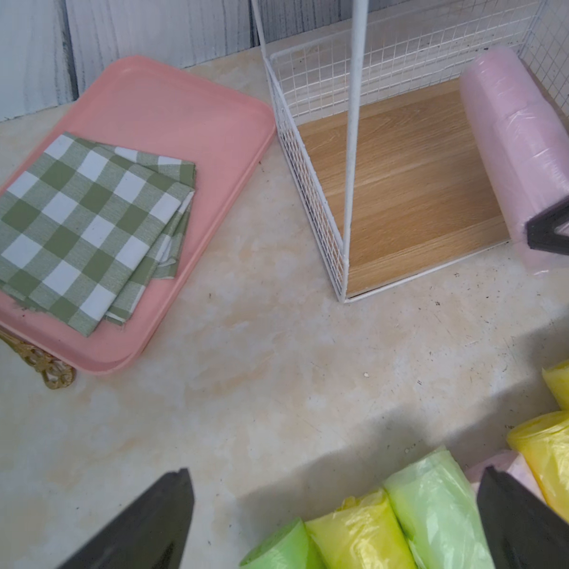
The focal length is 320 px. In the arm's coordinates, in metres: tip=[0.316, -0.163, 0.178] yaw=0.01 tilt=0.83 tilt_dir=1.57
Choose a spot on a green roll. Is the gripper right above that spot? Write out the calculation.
Green roll: pixel (434, 502)
Spot straight below the gripper: (326, 450)
Gap right in the picture ≈ 0.065 m
Gap up in the picture ≈ -0.026 m
Picture right, in the arm's axes = (cos(yaw), sin(yaw)) = (cos(0.01), sin(0.01)) = (1.000, 0.010)
Picture up, in the arm's axes = (-sin(yaw), cos(yaw)) = (-0.010, 1.000)
Move = gap right * picture right + gap up * picture up = 0.065 * (1.000, 0.010) + (-0.026) * (-0.010, 1.000) = (0.065, -0.025) m
Target = tip + move = (0.316, -0.163) + (0.065, -0.025) = (0.381, -0.188) m
Distance to move = sqrt(0.065^2 + (-0.025)^2) = 0.070 m
Lined up (within 0.02 m)? 0.070 >= 0.02, so no
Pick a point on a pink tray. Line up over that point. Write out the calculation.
Pink tray: pixel (149, 107)
Spot straight below the gripper: (326, 450)
Gap right in the picture ≈ -0.195 m
Gap up in the picture ≈ 0.329 m
Picture right, in the arm's axes = (cos(yaw), sin(yaw)) = (cos(0.01), sin(0.01)) = (1.000, 0.010)
Picture up, in the arm's axes = (-sin(yaw), cos(yaw)) = (-0.010, 1.000)
Move = gap right * picture right + gap up * picture up = -0.195 * (1.000, 0.010) + 0.329 * (-0.010, 1.000) = (-0.198, 0.327) m
Target = tip + move = (0.316, -0.163) + (-0.198, 0.327) = (0.118, 0.164) m
Distance to move = sqrt((-0.198)^2 + 0.327^2) = 0.382 m
Already lined up (within 0.02 m)? 0.382 >= 0.02, so no
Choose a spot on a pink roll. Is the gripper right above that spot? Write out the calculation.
Pink roll: pixel (538, 172)
Spot straight below the gripper: (326, 450)
Gap right in the picture ≈ 0.139 m
Gap up in the picture ≈ 0.160 m
Picture right, in the arm's axes = (cos(yaw), sin(yaw)) = (cos(0.01), sin(0.01)) = (1.000, 0.010)
Picture up, in the arm's axes = (-sin(yaw), cos(yaw)) = (-0.010, 1.000)
Move = gap right * picture right + gap up * picture up = 0.139 * (1.000, 0.010) + 0.160 * (-0.010, 1.000) = (0.137, 0.161) m
Target = tip + move = (0.316, -0.163) + (0.137, 0.161) = (0.453, -0.002) m
Distance to move = sqrt(0.137^2 + 0.161^2) = 0.211 m
Lined up (within 0.02 m)? 0.211 >= 0.02, so no
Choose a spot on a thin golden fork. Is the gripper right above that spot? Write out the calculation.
Thin golden fork: pixel (57, 374)
Spot straight below the gripper: (326, 450)
Gap right in the picture ≈ -0.225 m
Gap up in the picture ≈ 0.056 m
Picture right, in the arm's axes = (cos(yaw), sin(yaw)) = (cos(0.01), sin(0.01)) = (1.000, 0.010)
Picture up, in the arm's axes = (-sin(yaw), cos(yaw)) = (-0.010, 1.000)
Move = gap right * picture right + gap up * picture up = -0.225 * (1.000, 0.010) + 0.056 * (-0.010, 1.000) = (-0.226, 0.054) m
Target = tip + move = (0.316, -0.163) + (-0.226, 0.054) = (0.090, -0.109) m
Distance to move = sqrt((-0.226)^2 + 0.054^2) = 0.232 m
Lined up (within 0.02 m)? 0.232 >= 0.02, so no
